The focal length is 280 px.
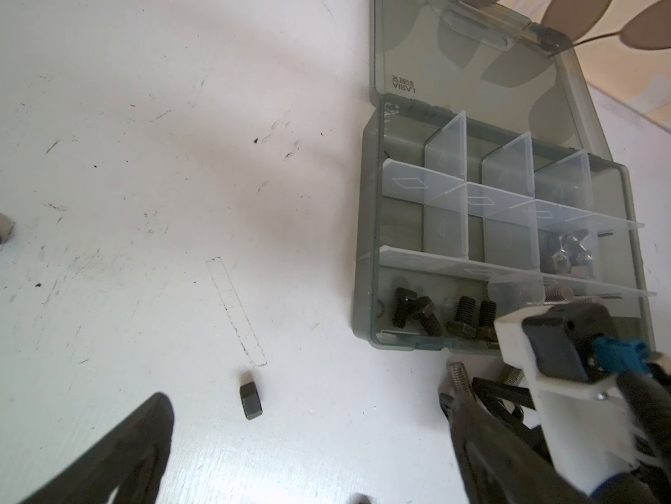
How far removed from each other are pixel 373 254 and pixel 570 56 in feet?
1.418

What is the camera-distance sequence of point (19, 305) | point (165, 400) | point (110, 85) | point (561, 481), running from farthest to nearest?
point (110, 85) → point (19, 305) → point (165, 400) → point (561, 481)

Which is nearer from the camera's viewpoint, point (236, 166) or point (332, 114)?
point (236, 166)

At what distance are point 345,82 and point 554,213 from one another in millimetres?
242

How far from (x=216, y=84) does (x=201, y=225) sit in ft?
0.415

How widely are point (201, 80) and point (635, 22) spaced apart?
0.535 m

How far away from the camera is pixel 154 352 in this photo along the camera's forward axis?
0.197m

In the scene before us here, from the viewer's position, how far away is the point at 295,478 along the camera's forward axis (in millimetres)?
215

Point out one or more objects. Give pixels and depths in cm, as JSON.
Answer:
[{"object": "grey organizer case", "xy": [362, 262], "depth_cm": 24.2}, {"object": "black nut", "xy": [251, 400], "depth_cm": 19.6}]

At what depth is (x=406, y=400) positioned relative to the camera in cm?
25.6

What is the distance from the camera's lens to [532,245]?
10.40 inches

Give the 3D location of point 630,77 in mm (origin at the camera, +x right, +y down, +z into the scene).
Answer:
(428, -240, 448)

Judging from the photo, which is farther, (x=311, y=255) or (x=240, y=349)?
(x=311, y=255)

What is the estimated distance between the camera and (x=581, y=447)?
0.170 metres

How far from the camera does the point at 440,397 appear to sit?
0.873 feet

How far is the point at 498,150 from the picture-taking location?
1.020 ft

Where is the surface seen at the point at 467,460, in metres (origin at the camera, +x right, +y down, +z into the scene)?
(0.040, 0.059, 0.090)

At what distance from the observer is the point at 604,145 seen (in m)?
0.362
